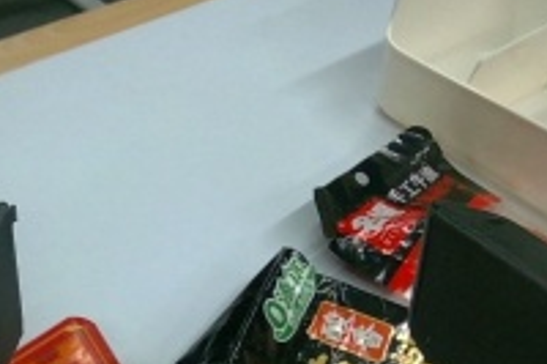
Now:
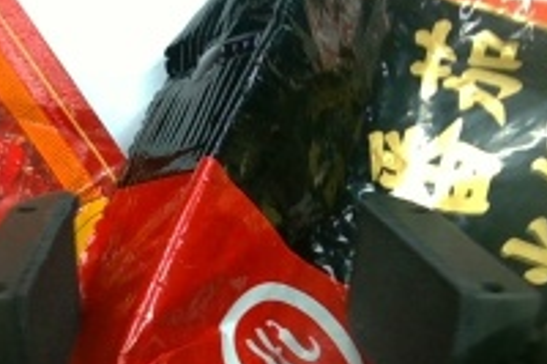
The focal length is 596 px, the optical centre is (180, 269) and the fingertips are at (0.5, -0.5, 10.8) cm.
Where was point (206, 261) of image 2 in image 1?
out of view
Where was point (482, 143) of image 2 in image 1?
out of view
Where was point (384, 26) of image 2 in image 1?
[290, 356]
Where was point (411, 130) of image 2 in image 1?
out of view
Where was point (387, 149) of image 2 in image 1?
out of view
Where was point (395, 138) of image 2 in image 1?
out of view
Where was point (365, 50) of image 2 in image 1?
out of view
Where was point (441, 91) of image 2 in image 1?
out of view
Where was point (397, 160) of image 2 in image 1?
out of view
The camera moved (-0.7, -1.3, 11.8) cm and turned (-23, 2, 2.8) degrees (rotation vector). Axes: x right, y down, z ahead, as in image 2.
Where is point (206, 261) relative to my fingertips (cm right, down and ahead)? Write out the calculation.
In image 1: out of view, so can't triangulate
Depth ≈ 9.1 cm
Right of the camera = (x − centre x) × depth ÷ focal length = (206 − 180) × 9.1 ÷ 596 = 0.4 cm
Down from the camera = (y − centre y) × depth ÷ focal length = (261 − 269) × 9.1 ÷ 596 = -0.1 cm
From the fingertips = (right, down, depth) − fingertips = (0.4, -0.1, 9.1) − (0.5, -0.5, 10.8) = (-0.1, 0.4, -1.7) cm
Between the fingers? yes
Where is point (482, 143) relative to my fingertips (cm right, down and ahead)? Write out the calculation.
In image 1: out of view, so can't triangulate
Depth ≈ 12.1 cm
Right of the camera = (x − centre x) × depth ÷ focal length = (482 − 180) × 12.1 ÷ 596 = 6.1 cm
Down from the camera = (y − centre y) × depth ÷ focal length = (143 − 269) × 12.1 ÷ 596 = -2.6 cm
From the fingertips = (right, down, depth) − fingertips = (6.1, -2.6, 12.1) − (0.5, -0.5, 10.8) = (5.6, -2.1, 1.3) cm
Between the fingers? no
